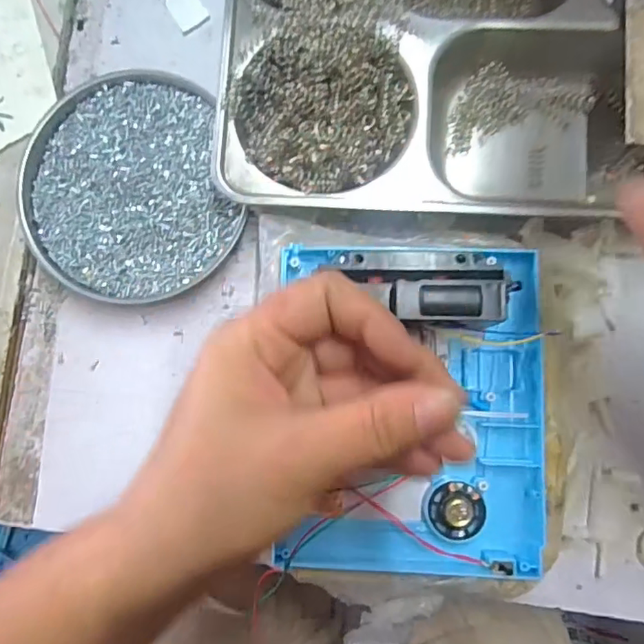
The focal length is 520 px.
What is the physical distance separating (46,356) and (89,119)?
0.147 meters

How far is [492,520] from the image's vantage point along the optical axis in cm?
27.2

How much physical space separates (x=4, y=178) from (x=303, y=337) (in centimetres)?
24.8

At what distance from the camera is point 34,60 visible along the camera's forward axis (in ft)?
1.063

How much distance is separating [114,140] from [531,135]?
0.250 m

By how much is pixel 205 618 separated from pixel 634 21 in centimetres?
43.9

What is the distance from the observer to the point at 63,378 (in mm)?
313

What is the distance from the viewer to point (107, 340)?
31.3cm

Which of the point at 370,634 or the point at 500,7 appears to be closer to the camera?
the point at 370,634

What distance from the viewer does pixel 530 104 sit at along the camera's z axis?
0.322 metres

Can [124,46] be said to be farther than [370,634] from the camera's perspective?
Yes

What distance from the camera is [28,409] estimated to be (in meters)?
0.310

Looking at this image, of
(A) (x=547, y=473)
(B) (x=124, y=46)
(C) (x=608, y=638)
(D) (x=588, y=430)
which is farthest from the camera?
(C) (x=608, y=638)

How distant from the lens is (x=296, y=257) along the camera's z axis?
27.9 cm

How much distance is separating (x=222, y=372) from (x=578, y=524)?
0.239 m

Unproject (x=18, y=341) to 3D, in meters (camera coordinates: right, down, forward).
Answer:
(-0.188, 0.012, 0.312)

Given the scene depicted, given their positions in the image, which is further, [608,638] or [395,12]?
[608,638]

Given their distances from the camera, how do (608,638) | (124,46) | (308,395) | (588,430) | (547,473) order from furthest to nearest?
(608,638), (124,46), (588,430), (547,473), (308,395)

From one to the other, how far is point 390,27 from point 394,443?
0.763 ft

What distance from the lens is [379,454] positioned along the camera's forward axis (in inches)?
6.63

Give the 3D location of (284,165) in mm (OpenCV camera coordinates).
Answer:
(-21, -85, 286)

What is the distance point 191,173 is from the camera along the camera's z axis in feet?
1.024

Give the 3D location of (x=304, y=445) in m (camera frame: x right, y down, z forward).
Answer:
(-0.006, 0.039, 0.163)
